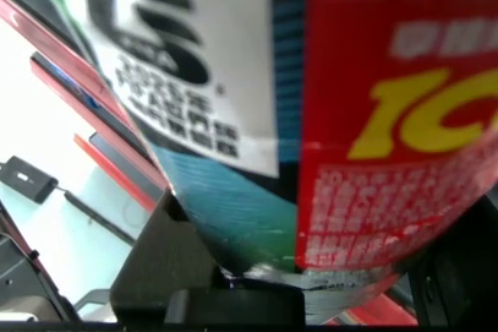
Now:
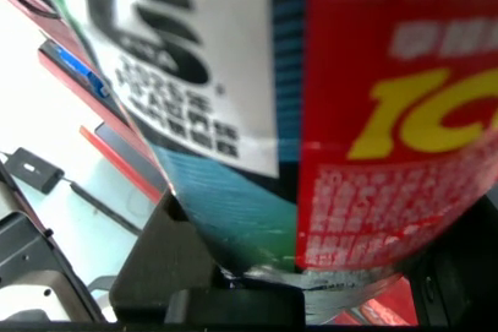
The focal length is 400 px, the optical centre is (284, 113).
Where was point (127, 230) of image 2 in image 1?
[122, 240]
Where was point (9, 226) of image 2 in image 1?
out of view
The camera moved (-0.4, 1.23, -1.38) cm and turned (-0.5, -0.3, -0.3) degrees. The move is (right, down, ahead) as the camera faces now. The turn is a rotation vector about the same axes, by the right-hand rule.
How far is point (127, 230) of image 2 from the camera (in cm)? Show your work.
In image 1: (122, 240)
Lens distortion: small
Without the rotation = (122, 240) rotated by (0.5, 0.3, 0.3) degrees = (124, 235)
Parallax in y = 235 − 230 = 5 px, too small to triangulate
Depth by eye ≈ 130.6 cm
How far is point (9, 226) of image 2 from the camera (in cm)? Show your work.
In image 1: out of view, so can't triangulate
Depth by eye ≈ 38.6 cm
